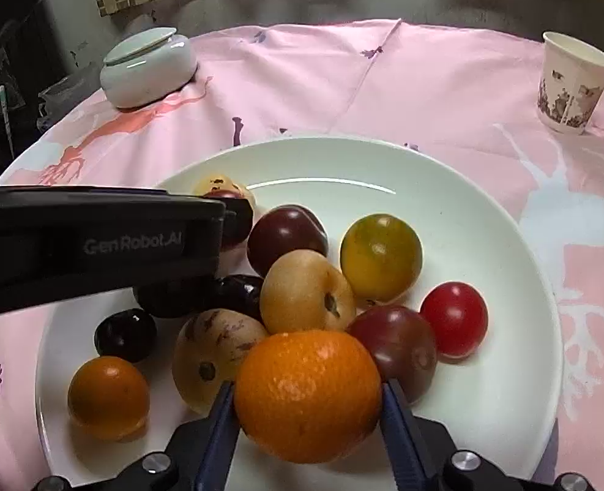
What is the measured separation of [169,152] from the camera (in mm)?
332

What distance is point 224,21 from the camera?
1027mm

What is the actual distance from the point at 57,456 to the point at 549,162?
1.201ft

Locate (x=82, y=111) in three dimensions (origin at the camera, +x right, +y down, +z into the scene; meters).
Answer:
(-0.335, -0.217, 0.484)

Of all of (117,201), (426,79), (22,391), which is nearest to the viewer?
(117,201)

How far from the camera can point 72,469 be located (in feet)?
0.400

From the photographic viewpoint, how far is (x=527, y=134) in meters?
0.274

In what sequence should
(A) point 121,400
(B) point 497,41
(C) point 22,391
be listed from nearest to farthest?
(A) point 121,400 → (C) point 22,391 → (B) point 497,41

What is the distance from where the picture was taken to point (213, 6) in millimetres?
992

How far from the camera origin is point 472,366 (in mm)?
147

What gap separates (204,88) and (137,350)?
1.198 ft

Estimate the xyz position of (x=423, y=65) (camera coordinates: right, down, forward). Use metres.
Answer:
(0.136, -0.212, 0.385)

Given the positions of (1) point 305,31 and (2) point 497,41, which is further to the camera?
(1) point 305,31

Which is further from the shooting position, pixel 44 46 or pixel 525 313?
pixel 44 46

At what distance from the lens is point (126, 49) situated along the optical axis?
413 millimetres

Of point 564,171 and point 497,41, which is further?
point 497,41

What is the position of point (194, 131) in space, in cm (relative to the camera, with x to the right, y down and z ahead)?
(-10.6, -11.5, 35.3)

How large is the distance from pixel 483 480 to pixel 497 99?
363 millimetres

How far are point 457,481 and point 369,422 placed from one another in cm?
3.9

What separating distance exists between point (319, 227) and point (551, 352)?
4.71 inches

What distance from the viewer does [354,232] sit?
0.560ft

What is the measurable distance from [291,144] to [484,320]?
163 mm

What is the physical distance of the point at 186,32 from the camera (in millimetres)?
1081
